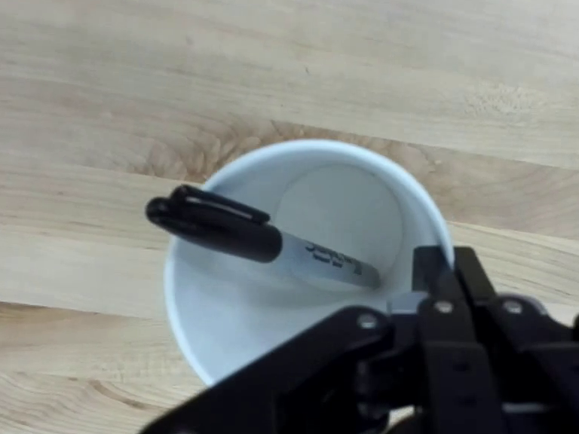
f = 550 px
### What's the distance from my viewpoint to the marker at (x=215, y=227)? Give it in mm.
roughly 156 mm

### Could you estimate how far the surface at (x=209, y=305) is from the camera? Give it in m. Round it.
roughly 0.19 m

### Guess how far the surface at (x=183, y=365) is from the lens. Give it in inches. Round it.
roughly 14 in

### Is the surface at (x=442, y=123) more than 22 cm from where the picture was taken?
yes

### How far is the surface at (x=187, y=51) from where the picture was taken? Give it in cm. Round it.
roughly 31 cm

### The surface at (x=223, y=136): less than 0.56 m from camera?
yes

